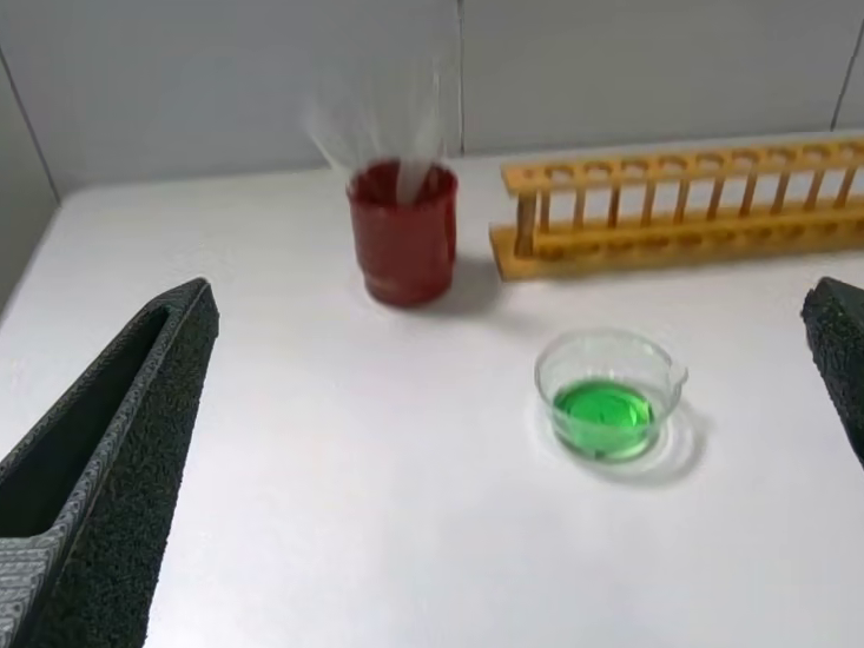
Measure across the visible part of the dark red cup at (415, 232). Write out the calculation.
Actual span ~ 7.3 cm
Edge pixels: (354, 231), (455, 233)
Apparent span = sqrt((455 - 354)**2 + (233 - 231)**2) = 101 px
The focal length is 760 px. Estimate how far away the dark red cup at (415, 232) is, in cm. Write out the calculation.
Depth = focal length * actual span / apparent span = 760 * 7.3 / 101 = 54.9 cm
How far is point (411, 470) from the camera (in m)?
0.458
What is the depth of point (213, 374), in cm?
52.5
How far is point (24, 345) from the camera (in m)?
0.555
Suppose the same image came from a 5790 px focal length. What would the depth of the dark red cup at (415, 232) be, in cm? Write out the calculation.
Depth = focal length * actual span / apparent span = 5790 * 7.3 / 101 = 418.5 cm
